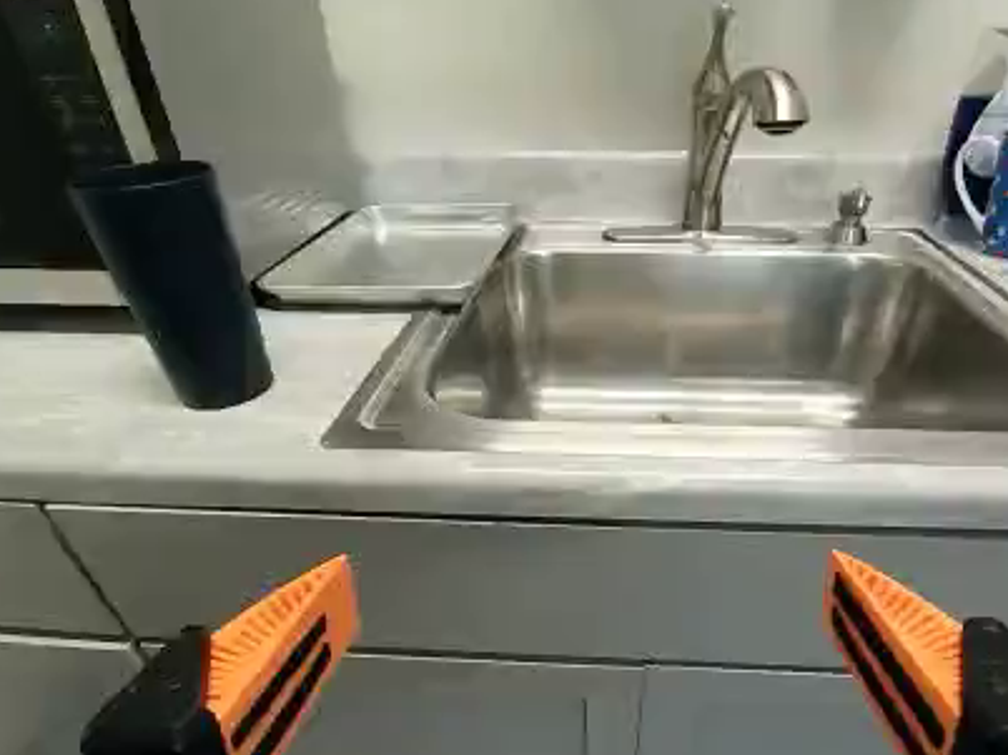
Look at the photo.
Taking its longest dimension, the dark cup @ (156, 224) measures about 181 mm.
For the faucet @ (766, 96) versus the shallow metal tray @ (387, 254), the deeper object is the shallow metal tray.
